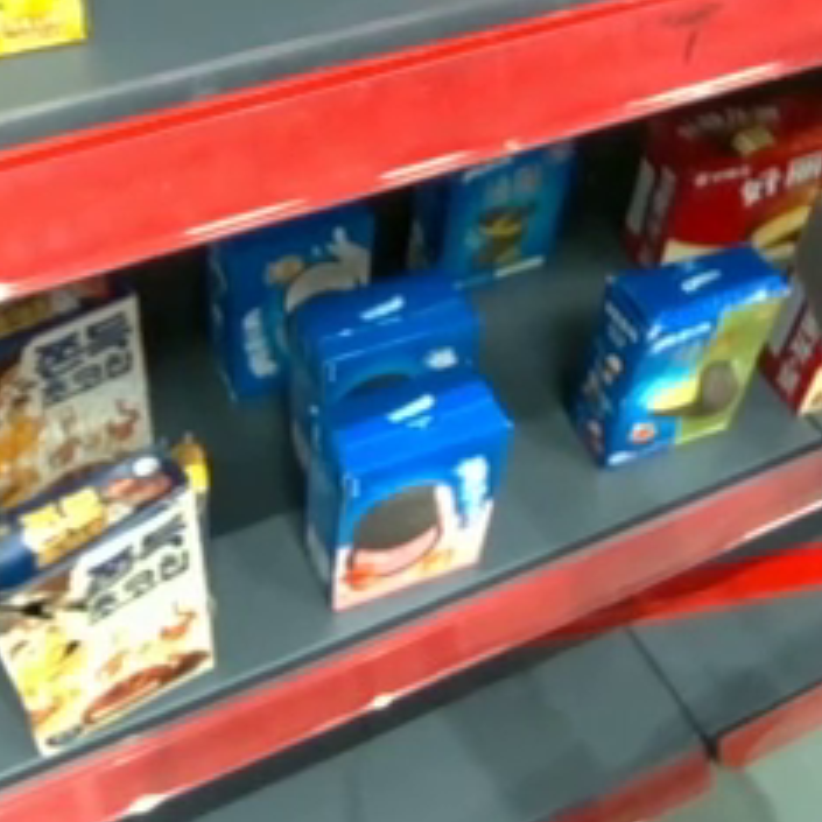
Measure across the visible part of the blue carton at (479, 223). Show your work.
Physical span ≈ 11.3 cm
Edge pixels: (412, 243), (563, 200)
Span in the image = √((563 - 412)² + (243 - 200)²) = 157 px
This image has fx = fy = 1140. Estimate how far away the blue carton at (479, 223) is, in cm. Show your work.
Depth = focal length · physical span / span in the image = 1140 · 11.3 / 157 = 82.1 cm
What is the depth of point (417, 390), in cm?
61.9
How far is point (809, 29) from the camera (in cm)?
39.0
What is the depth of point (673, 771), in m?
1.020
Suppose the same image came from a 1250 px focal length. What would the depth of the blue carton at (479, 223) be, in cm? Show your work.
Depth = focal length · physical span / span in the image = 1250 · 11.3 / 157 = 90.0 cm
